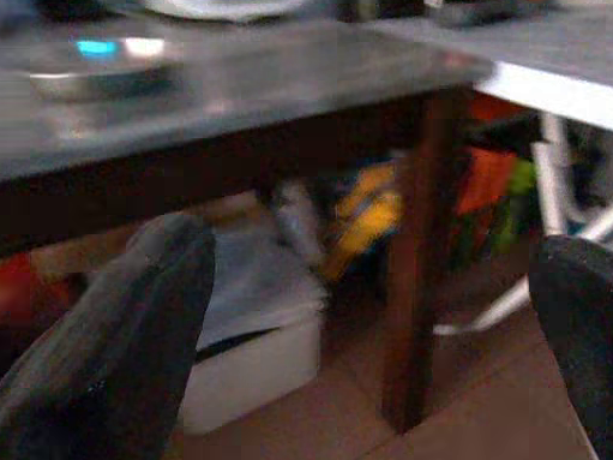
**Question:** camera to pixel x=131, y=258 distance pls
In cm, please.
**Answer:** Roughly 8.0 cm

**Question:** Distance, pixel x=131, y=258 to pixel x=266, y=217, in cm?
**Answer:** Roughly 98.9 cm

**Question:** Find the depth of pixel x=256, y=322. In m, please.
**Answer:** Roughly 0.897 m

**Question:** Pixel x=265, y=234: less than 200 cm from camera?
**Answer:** Yes

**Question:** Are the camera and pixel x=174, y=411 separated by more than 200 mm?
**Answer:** No

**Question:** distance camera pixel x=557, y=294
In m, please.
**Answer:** Roughly 0.090 m

